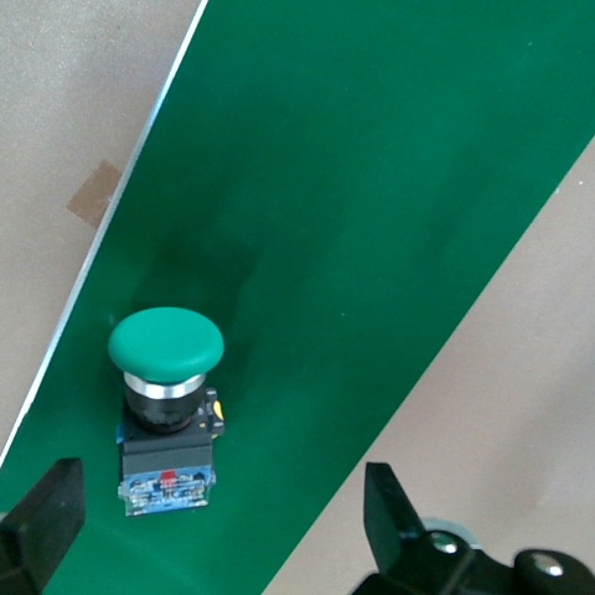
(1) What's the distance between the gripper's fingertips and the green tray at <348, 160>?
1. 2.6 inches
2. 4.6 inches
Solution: 2
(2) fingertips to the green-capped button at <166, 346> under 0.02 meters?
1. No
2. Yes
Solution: 1
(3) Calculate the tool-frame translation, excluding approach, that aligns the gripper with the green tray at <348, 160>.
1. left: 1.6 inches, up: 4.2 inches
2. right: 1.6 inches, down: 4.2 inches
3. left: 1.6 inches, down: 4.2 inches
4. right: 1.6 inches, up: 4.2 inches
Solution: 4
